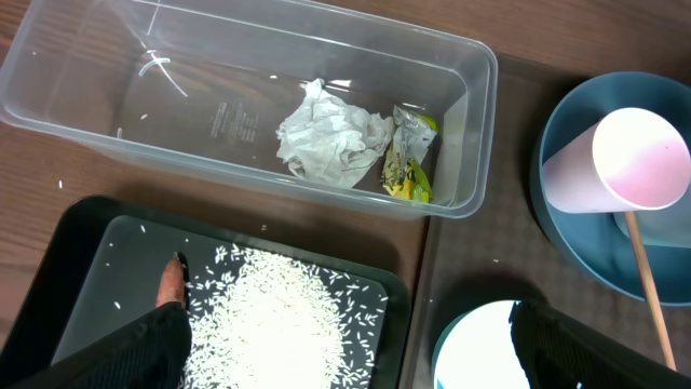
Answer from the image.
To place a caption next to the pink cup inside the gap between the pink cup and the gripper, should it sit to the right or left of the pink cup?
(A) left
(B) right

(A) left

If the pink cup were slid straight up to the top edge of the photo, would it still be in the left half?
(A) no
(B) yes

(A) no

